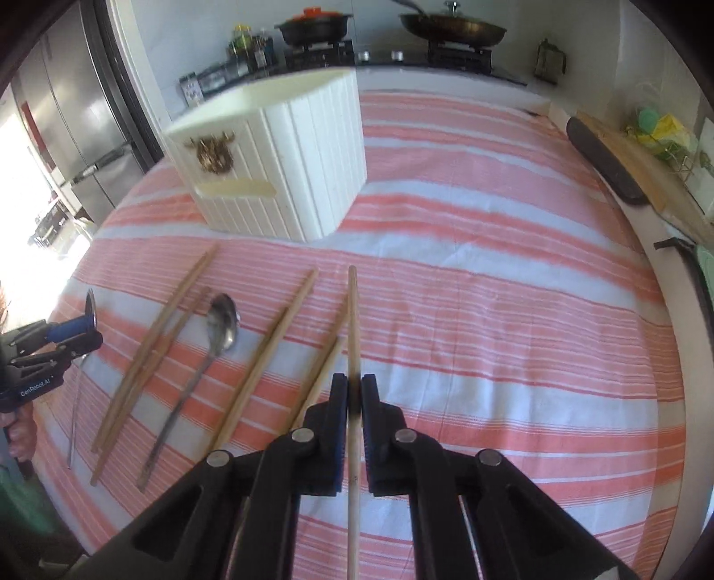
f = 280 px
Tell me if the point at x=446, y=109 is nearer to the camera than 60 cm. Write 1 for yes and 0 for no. 1
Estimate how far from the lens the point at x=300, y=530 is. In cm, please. 12.0 cm
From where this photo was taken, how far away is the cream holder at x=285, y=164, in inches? 6.5 in
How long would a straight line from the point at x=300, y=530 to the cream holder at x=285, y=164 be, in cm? 23.2 cm
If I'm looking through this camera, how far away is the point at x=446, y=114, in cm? 37.0 cm
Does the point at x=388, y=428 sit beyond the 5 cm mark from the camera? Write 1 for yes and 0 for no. 1
